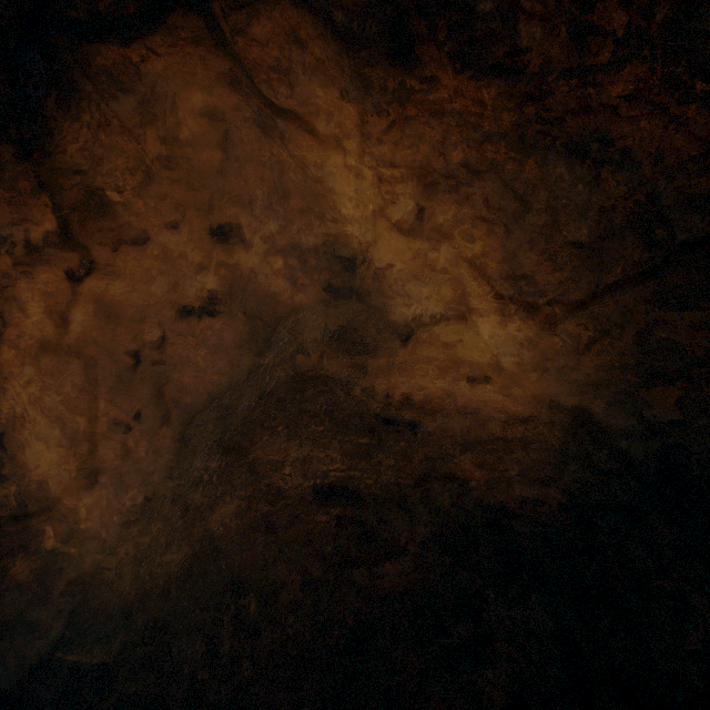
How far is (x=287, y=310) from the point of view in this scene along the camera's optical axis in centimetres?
541

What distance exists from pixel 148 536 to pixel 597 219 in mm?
4750

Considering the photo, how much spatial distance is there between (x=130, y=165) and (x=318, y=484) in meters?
3.48

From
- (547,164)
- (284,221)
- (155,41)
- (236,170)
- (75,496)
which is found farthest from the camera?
(284,221)

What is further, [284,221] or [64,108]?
[284,221]

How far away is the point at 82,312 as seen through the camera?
3.65m

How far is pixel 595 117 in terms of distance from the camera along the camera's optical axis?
218 cm

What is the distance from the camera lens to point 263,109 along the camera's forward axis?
3.45m

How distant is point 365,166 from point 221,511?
3.56 meters

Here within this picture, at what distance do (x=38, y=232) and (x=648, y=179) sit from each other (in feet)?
14.9

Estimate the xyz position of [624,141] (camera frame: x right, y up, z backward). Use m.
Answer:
(1.67, 1.32, -2.20)

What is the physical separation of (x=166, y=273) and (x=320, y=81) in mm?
2562

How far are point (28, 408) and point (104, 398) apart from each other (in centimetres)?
63

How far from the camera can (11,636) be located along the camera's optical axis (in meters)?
2.90

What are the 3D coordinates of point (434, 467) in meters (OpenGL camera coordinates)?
(0.65, -0.92, -2.90)

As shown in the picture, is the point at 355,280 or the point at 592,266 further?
the point at 355,280

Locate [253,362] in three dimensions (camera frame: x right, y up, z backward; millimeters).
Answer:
(-1366, -97, -4777)

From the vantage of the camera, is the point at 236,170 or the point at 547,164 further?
the point at 236,170

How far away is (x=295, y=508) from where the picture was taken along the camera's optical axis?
3.11m

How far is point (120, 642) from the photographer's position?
2.79 m

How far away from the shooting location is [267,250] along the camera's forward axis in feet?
16.1

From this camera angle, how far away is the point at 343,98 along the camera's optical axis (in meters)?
2.96

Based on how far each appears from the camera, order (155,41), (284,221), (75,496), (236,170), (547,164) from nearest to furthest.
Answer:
(547,164)
(155,41)
(75,496)
(236,170)
(284,221)
